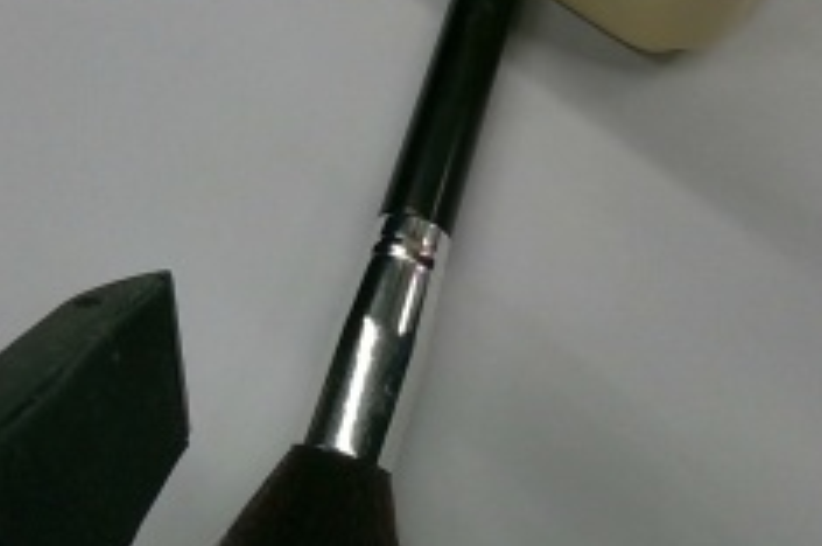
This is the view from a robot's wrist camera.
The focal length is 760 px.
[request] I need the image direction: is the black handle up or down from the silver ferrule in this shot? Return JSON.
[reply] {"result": "up"}
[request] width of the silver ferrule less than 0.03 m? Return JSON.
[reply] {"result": true}
